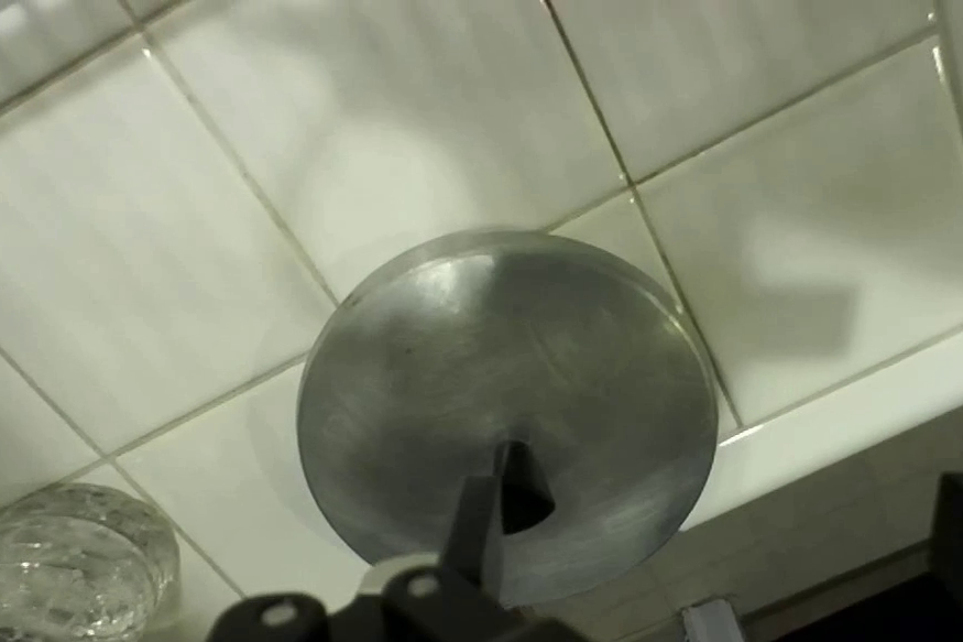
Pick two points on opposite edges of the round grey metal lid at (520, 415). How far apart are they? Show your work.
Physical size ~ 14.8 cm
Edges: (312, 353), (707, 471)
Apparent size = sqrt((707 - 312)**2 + (471 - 353)**2) = 412 px
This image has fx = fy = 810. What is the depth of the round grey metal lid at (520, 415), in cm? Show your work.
Depth = focal length * physical size / apparent size = 810 * 14.8 / 412 = 29.1 cm
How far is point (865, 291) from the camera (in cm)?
29.9
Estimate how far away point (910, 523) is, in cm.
160.9
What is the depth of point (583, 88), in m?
0.26
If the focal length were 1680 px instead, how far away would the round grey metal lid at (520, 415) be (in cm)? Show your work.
Depth = focal length * physical size / apparent size = 1680 * 14.8 / 412 = 60.3 cm
